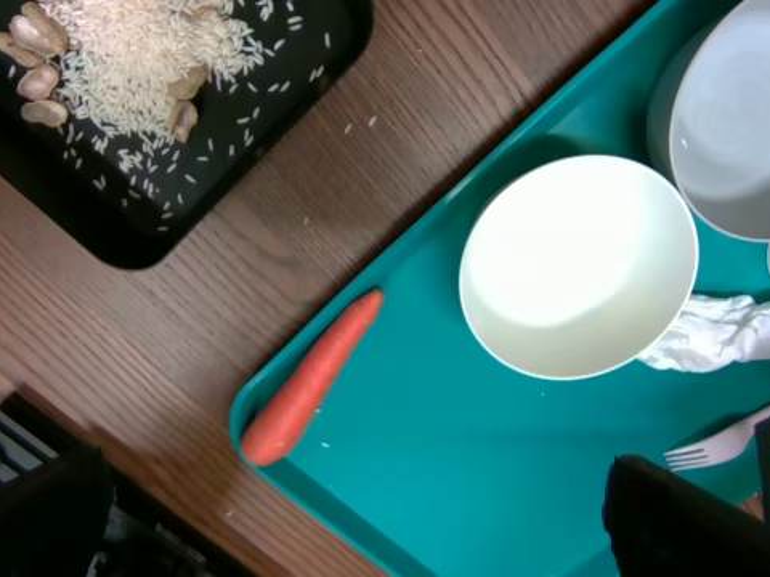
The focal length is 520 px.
**Measuring the gap starting at the orange carrot and ending at the gripper, which direction would the ruler point, from the camera's view, right or left?**
right

**If you ran np.flipud on the photo, which side would the small white bowl at [579, 257] appear on, right or left?**
right

